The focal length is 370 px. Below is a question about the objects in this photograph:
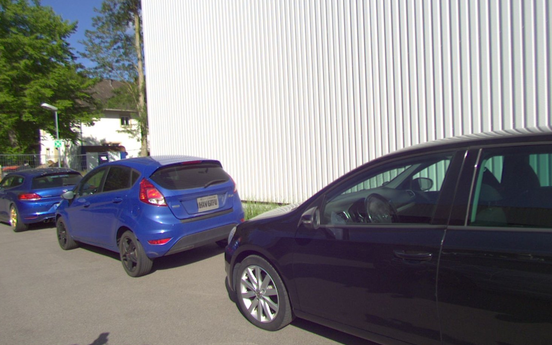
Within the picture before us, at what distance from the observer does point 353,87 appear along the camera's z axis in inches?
298

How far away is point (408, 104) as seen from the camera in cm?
675

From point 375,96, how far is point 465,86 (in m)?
1.62

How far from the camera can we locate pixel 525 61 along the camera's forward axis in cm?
547

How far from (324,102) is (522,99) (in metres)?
3.68

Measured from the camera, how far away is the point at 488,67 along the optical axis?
231 inches

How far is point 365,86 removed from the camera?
24.1 ft

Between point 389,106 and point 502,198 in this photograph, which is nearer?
point 502,198

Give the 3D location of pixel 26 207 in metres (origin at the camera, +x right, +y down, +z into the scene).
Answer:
(-5.37, 0.74, 8.05)

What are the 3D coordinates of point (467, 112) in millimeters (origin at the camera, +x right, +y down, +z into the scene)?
(3137, -961, 6057)

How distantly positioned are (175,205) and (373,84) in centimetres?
461

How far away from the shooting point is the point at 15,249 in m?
6.91

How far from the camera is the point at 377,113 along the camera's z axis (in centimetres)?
719

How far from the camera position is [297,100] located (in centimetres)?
860

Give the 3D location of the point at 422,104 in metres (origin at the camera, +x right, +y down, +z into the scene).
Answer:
(2.60, -1.17, 6.58)

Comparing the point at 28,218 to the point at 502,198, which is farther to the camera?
the point at 28,218

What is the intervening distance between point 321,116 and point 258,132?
2.05 m

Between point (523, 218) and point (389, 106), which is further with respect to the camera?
point (389, 106)

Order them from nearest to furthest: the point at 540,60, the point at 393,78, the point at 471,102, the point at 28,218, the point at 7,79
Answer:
the point at 540,60 < the point at 471,102 < the point at 393,78 < the point at 28,218 < the point at 7,79

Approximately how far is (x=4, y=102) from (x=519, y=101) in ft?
82.5

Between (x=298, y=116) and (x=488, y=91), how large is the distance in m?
3.96

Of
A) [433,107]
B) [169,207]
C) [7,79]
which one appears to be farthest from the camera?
[7,79]

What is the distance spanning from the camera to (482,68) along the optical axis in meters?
5.92
